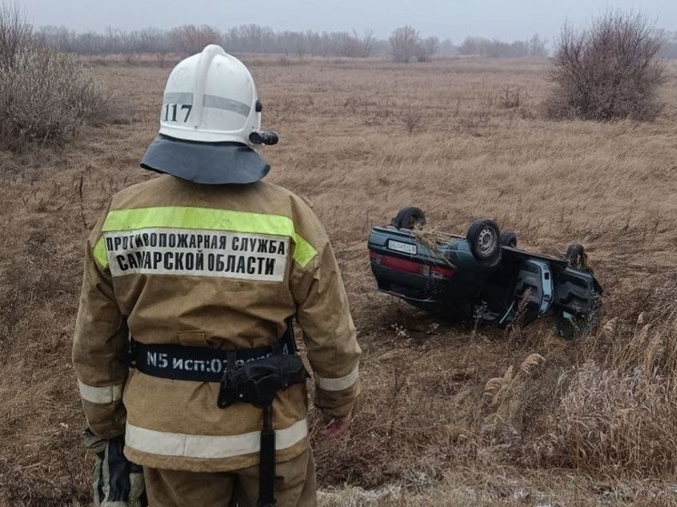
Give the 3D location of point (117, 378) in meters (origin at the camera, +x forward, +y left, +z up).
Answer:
(2.08, 0.66, -0.38)

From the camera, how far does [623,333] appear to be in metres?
4.65

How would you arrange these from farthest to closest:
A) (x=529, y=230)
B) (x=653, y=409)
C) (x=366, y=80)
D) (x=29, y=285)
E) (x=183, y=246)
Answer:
(x=366, y=80) → (x=529, y=230) → (x=29, y=285) → (x=653, y=409) → (x=183, y=246)

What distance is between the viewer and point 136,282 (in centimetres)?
188

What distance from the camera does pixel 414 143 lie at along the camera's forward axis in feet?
42.0

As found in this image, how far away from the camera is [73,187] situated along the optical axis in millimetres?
9945

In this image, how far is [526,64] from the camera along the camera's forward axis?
2682 inches

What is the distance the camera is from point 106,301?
1981mm

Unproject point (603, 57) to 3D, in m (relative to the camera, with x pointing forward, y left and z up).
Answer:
(18.16, -6.96, 5.14)

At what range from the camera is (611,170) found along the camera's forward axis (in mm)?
10500

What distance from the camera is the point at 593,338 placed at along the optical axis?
4555mm

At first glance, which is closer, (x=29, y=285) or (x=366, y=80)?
(x=29, y=285)

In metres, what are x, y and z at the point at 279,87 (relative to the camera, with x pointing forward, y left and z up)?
(28.12, 2.41, 6.74)

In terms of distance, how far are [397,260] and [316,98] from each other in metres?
18.9

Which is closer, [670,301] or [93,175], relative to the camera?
[670,301]

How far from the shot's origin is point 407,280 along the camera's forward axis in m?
4.84

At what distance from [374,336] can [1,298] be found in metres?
3.17

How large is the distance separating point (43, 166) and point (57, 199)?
2.47 m

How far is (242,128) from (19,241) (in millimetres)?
6526

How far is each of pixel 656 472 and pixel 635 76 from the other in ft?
55.7

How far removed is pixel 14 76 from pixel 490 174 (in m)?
8.55

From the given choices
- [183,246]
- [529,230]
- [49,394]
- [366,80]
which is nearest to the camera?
[183,246]

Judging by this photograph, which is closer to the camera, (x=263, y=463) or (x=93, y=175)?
(x=263, y=463)
